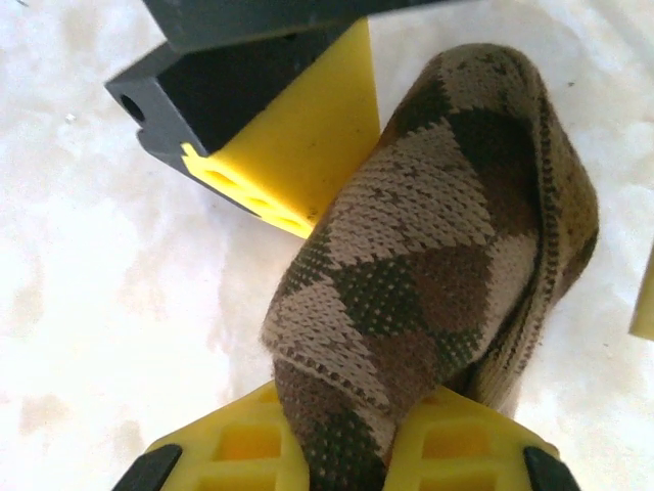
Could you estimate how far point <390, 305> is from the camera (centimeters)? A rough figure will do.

6 centimeters.

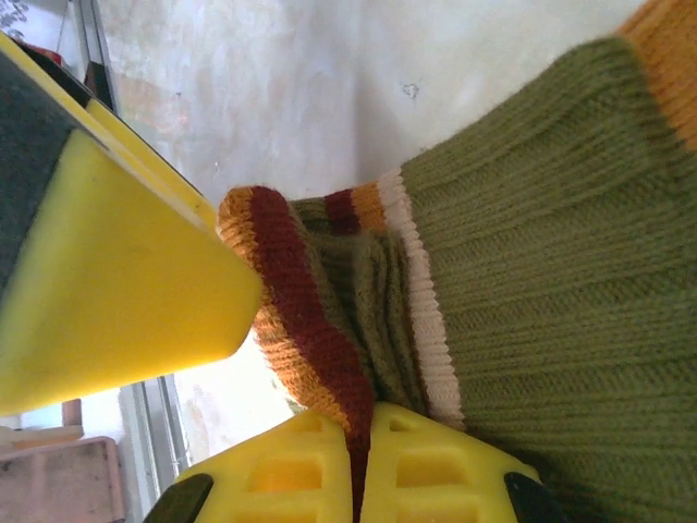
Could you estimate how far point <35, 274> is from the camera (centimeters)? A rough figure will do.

5 centimeters.

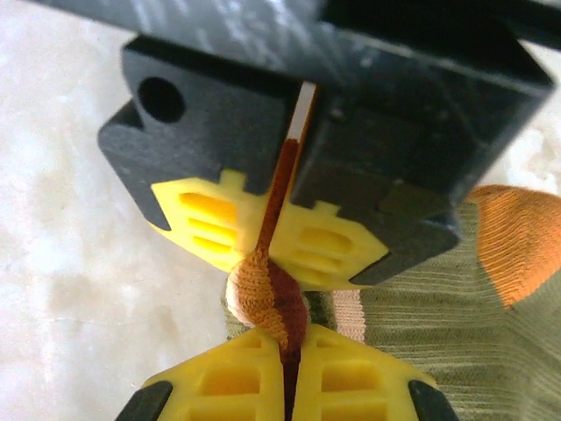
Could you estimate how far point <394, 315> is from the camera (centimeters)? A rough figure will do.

12 centimeters.

